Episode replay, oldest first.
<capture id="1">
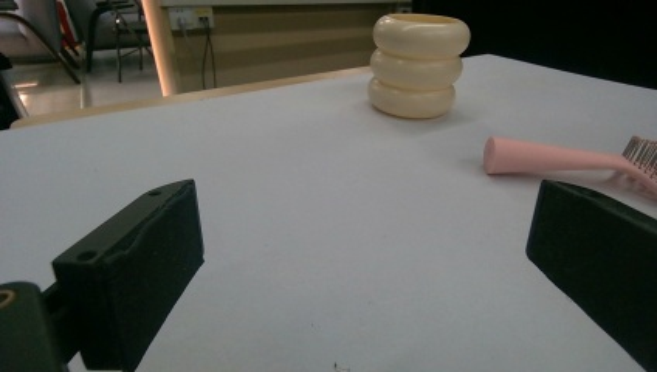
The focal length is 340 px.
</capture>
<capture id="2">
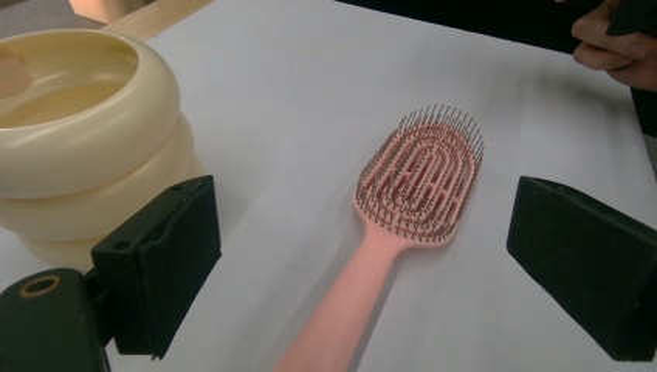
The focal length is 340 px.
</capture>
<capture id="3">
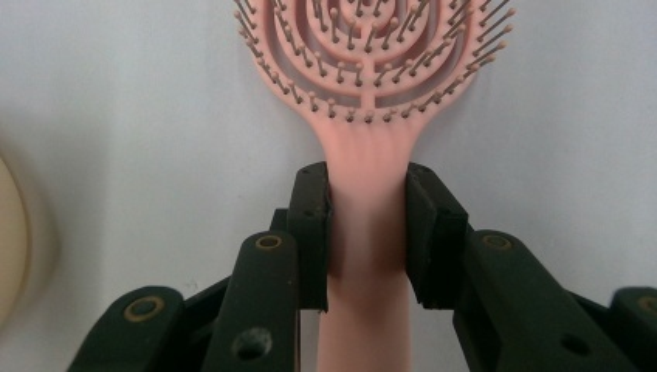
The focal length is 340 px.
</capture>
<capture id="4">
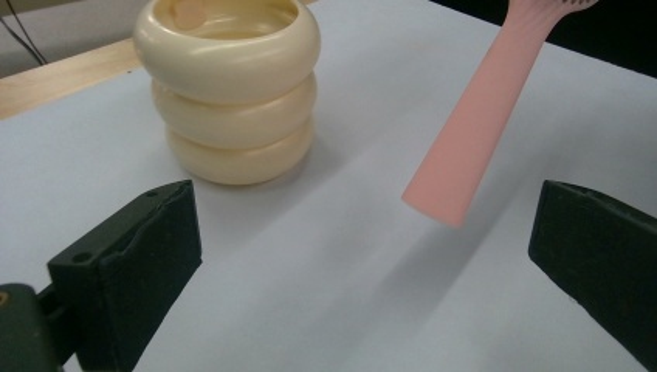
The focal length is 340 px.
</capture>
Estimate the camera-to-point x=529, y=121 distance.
approximately 313 mm

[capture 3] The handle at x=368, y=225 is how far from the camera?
approximately 85 mm

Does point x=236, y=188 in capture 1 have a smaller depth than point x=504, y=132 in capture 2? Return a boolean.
true

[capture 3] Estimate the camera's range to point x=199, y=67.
approximately 115 mm

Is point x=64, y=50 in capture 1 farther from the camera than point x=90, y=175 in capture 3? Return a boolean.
true

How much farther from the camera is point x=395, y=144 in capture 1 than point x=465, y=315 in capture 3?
260 mm

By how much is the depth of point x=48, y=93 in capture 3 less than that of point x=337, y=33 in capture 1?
1544 mm

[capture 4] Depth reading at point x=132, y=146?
approximately 251 mm

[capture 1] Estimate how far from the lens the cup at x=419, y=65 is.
approximately 350 mm

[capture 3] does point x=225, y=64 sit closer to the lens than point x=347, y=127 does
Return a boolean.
false

